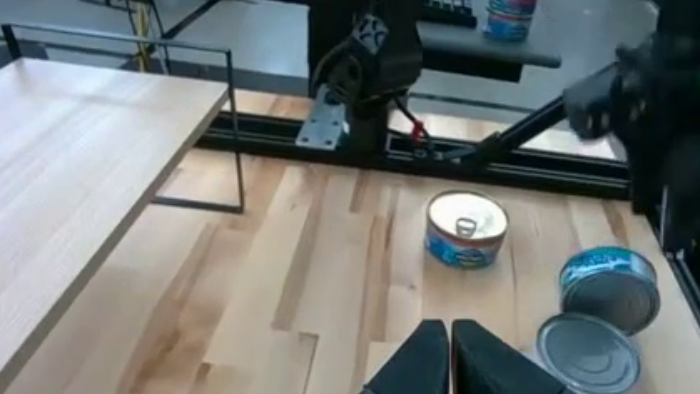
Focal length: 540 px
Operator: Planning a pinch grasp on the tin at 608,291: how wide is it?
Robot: 8.4 centimeters
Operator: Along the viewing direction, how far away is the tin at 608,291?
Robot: 46.7 centimeters
